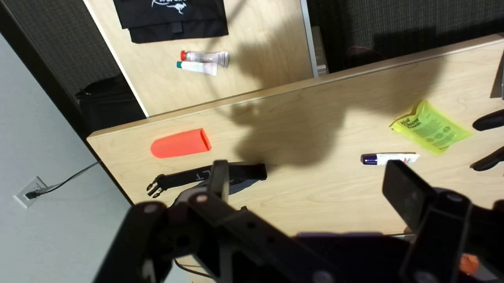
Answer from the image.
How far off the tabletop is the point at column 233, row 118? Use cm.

0.0

